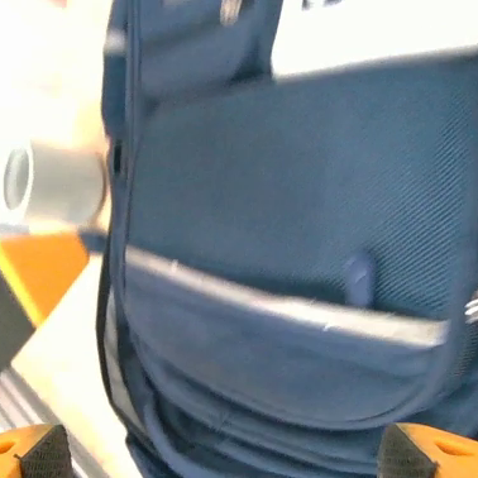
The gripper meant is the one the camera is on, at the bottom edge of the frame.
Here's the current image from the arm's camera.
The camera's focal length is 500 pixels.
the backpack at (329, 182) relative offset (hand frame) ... 43 millimeters to the right, 13 millimeters up, 138 millimeters forward
